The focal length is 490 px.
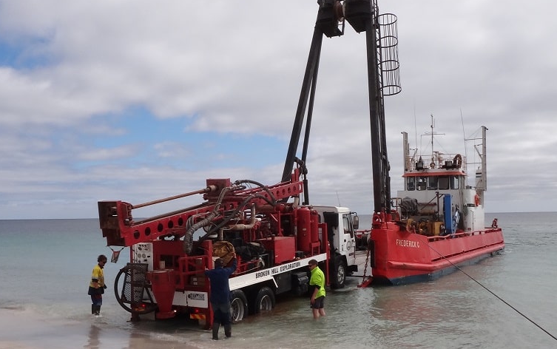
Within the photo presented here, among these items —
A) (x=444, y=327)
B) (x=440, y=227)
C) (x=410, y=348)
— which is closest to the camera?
(x=410, y=348)

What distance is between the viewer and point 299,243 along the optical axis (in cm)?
1372

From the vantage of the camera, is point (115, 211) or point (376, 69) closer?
point (115, 211)

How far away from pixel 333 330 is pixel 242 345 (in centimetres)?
236

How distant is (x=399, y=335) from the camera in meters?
10.1

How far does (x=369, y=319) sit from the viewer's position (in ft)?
38.2

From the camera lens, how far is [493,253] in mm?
28393

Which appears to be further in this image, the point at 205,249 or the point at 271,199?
the point at 271,199

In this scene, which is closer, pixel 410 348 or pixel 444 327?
pixel 410 348

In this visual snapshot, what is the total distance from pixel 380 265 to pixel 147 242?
808 cm

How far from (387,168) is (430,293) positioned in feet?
15.5

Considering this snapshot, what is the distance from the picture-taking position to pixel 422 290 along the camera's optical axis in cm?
1556

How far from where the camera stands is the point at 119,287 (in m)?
20.5

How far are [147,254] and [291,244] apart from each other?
12.2ft

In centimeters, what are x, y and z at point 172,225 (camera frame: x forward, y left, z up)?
(1049, 224, -109)

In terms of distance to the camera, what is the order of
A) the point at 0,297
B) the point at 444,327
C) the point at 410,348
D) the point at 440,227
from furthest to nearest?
the point at 440,227 > the point at 0,297 > the point at 444,327 > the point at 410,348

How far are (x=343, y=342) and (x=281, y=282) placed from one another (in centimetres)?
323

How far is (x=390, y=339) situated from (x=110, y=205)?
6.06 metres

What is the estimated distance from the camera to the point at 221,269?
9245mm

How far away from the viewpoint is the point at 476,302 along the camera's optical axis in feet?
44.9

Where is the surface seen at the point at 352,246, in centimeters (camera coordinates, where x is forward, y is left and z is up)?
(1629, -245, -239)

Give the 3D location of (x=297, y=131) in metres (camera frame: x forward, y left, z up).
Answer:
(17.11, -0.67, 1.48)

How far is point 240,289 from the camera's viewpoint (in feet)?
36.4
